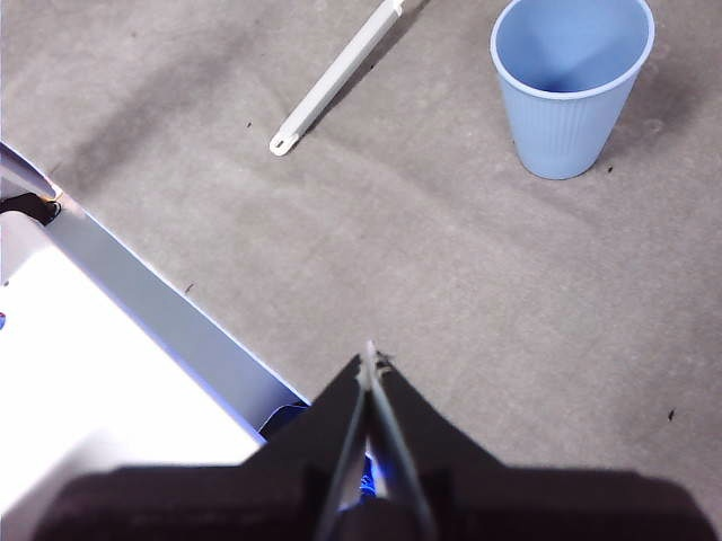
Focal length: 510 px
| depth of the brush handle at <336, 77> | 0.443 metres. |
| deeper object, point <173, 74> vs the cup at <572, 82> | Point <173, 74>. |
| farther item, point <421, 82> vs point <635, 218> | Point <421, 82>. |
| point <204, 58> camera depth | 0.503 metres. |
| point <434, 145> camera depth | 0.399 metres. |
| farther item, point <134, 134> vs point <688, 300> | Point <134, 134>. |
